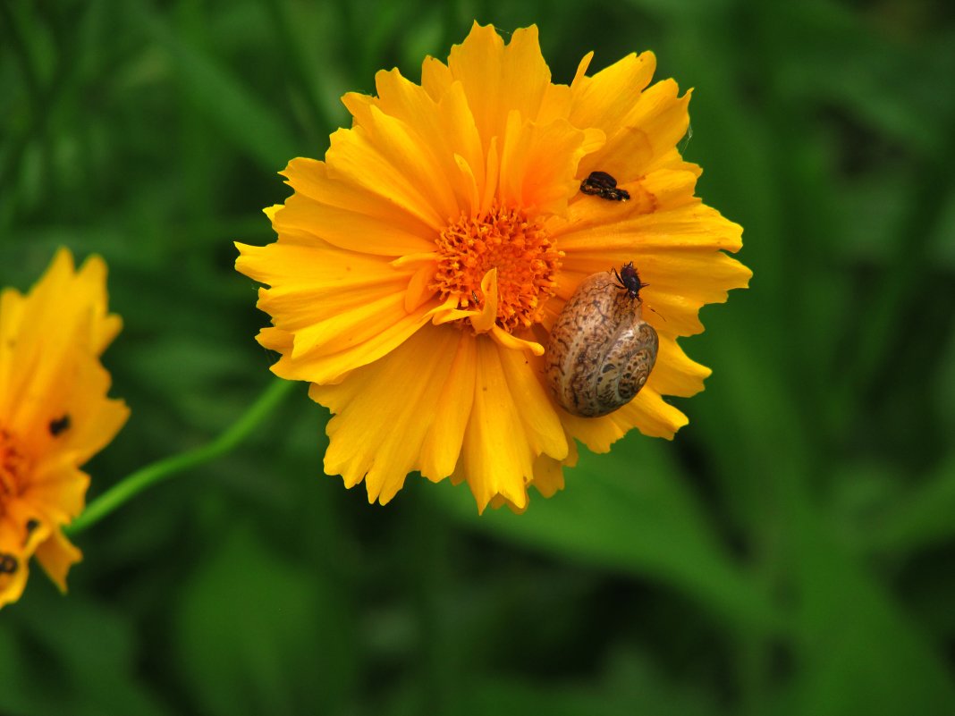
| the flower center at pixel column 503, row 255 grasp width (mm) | 13 |
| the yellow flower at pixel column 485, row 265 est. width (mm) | 48 |
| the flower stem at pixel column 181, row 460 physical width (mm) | 2 |
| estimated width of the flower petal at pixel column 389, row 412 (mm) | 12 |
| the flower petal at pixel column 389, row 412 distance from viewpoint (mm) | 165 |
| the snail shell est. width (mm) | 10 |
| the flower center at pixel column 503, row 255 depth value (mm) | 169 |
